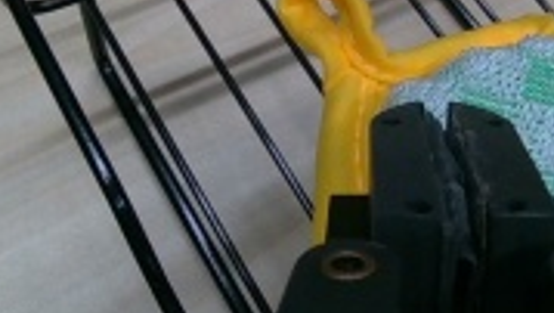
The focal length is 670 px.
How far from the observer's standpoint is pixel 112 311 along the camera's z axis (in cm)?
16.2

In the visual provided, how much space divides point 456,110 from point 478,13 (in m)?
0.108

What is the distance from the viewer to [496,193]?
0.083 metres

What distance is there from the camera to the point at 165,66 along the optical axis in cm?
19.2

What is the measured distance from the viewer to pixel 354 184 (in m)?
0.127

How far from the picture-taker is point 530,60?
134 millimetres

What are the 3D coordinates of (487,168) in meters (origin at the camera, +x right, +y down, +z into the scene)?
(0.029, 0.002, 0.089)

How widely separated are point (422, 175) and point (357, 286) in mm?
25

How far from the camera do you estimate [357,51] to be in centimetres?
14.6

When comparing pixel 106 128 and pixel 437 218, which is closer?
pixel 437 218

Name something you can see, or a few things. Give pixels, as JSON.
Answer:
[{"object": "black wire rack", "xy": [153, 159]}]

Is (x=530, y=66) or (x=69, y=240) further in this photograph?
(x=69, y=240)

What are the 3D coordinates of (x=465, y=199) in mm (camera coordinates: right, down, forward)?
(26, 6, 89)

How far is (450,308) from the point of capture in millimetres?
84

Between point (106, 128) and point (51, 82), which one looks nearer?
point (51, 82)

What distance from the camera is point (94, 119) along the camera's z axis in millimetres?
183

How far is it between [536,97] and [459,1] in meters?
0.086

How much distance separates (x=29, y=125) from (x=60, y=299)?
4.6cm
